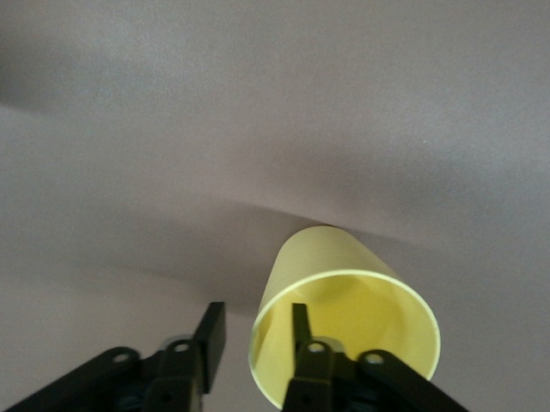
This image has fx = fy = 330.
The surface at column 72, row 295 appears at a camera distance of 22 cm.
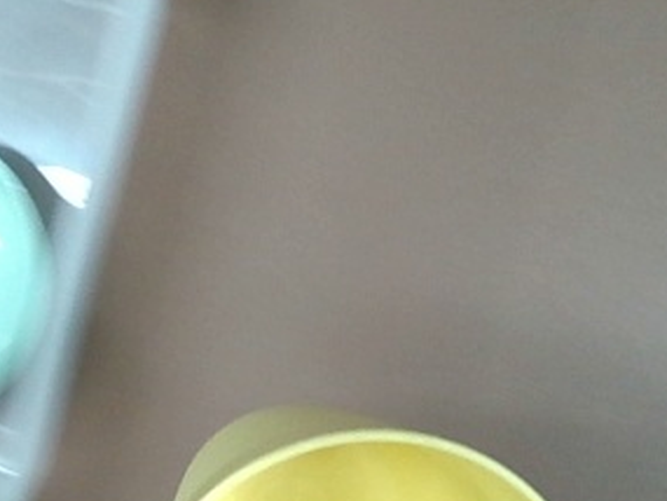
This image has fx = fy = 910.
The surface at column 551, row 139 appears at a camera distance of 39 cm.
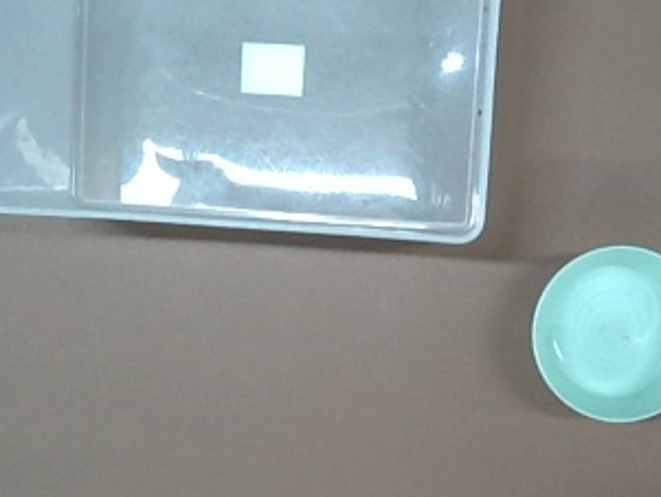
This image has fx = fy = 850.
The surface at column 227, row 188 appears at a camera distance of 65 cm.
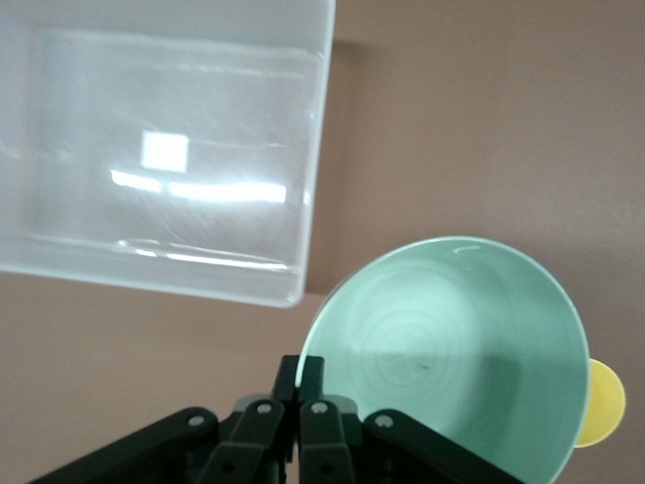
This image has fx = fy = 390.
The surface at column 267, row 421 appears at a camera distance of 11 cm.
